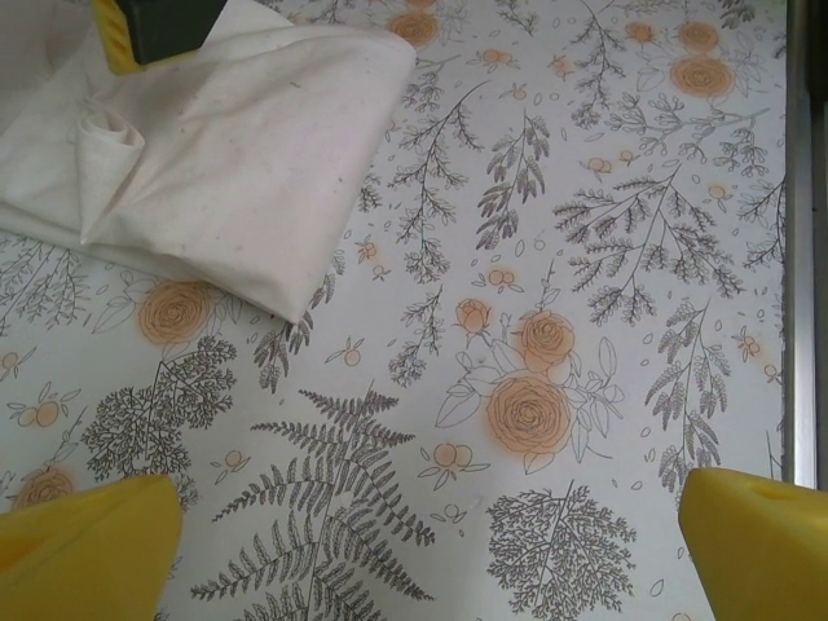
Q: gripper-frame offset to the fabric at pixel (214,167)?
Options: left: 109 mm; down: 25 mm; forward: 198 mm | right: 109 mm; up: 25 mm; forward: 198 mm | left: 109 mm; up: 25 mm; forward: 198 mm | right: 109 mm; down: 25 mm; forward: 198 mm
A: left: 109 mm; up: 25 mm; forward: 198 mm
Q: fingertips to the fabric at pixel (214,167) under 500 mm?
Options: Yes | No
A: Yes
